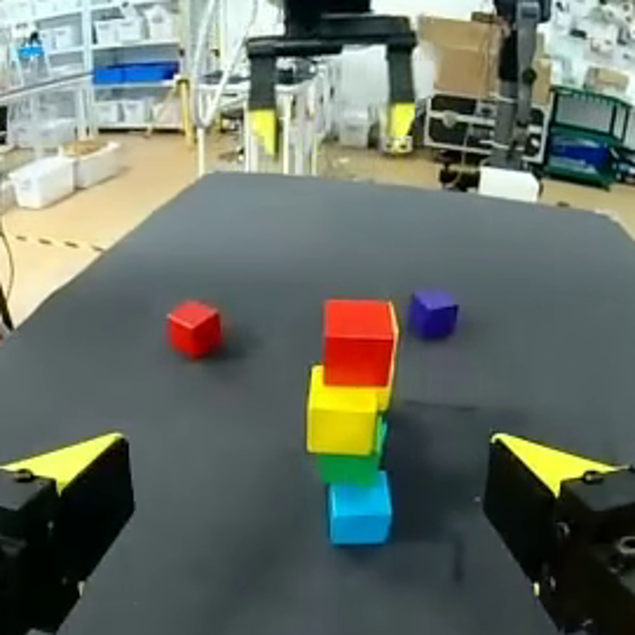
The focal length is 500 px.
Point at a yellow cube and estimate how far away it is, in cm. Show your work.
Location: (340, 413)
Edges: (306, 408), (379, 417)
Apparent span = sqrt((379 - 306)^2 + (417 - 408)^2) = 74 px
Real span: about 3.2 cm
Depth = focal length * real span / apparent span = 500 * 3.2 / 74 = 21.6 cm
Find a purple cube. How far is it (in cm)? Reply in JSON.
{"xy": [434, 308], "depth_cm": 40.0}
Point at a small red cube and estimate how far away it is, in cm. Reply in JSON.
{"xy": [195, 326], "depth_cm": 36.3}
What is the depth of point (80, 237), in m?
2.449
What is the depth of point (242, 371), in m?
0.364
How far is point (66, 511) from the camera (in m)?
0.072
